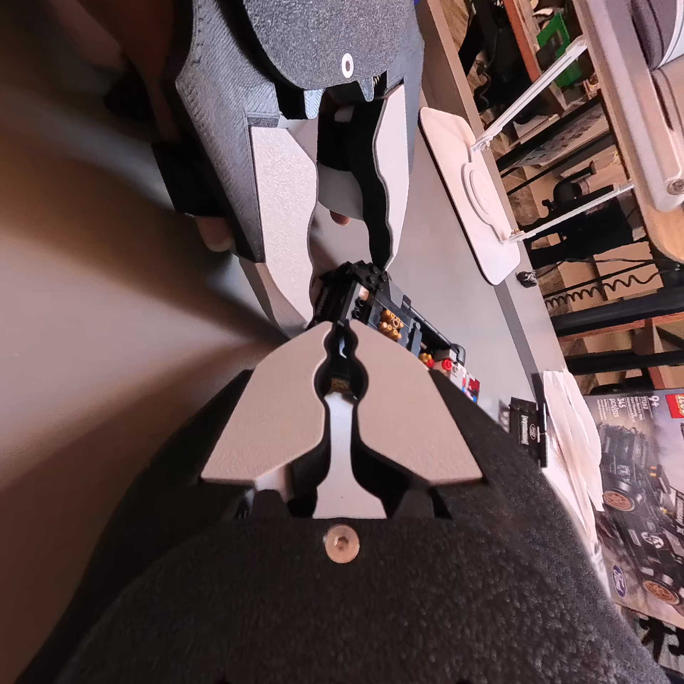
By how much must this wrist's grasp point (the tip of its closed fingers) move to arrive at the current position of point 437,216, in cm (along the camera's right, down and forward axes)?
(10.2, -12.5, 16.0)

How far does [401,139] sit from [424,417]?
4.97 inches

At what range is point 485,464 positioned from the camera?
66mm

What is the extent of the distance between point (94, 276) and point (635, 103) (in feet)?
1.282

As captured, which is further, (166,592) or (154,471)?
(154,471)

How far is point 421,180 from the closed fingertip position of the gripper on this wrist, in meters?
0.236

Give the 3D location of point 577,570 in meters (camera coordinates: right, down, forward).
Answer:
(0.041, 0.039, 0.050)

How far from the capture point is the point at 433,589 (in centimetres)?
4.4

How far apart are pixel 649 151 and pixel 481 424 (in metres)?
0.318

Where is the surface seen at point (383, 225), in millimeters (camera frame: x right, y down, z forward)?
(22, -63, 154)

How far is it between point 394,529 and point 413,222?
26.8 centimetres

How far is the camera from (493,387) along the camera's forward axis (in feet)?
0.987

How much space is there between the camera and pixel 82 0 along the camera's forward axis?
8.4cm

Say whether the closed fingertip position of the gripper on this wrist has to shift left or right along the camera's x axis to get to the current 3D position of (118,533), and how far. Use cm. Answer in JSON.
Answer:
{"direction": "left", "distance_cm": 4.2}

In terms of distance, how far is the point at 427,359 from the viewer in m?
0.196

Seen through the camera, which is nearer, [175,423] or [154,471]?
[154,471]

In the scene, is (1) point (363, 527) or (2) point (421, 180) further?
(2) point (421, 180)

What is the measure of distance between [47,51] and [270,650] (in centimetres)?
20.5

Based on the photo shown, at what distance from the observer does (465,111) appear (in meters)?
0.443

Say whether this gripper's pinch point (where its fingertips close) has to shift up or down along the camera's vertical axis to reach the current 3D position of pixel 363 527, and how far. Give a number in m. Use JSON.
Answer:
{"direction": "down", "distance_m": 0.042}

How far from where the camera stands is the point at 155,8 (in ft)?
0.242

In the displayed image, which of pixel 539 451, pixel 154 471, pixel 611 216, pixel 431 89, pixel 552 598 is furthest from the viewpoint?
pixel 611 216

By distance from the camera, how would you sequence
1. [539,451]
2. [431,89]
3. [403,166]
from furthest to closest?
[431,89] > [539,451] > [403,166]

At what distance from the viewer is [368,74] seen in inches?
3.92

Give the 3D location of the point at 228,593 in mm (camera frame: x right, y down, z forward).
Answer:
(-17, 38, 44)

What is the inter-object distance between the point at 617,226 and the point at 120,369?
7.830 feet

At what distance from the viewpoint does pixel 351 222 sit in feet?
0.698
